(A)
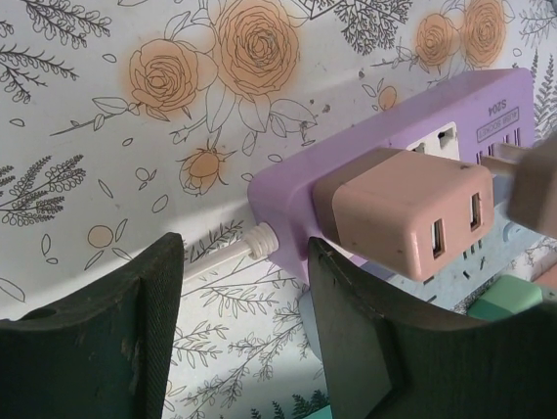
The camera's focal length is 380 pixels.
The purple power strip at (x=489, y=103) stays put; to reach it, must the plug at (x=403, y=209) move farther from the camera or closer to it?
Farther

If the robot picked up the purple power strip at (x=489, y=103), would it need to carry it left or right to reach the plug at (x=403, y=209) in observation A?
Left

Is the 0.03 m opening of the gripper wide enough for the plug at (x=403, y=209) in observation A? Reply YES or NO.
NO

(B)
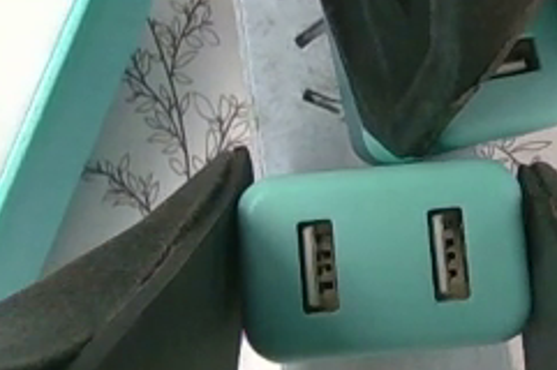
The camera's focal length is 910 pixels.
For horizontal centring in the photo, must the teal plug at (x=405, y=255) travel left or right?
Left

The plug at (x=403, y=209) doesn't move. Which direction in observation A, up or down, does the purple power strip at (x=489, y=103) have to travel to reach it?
Down

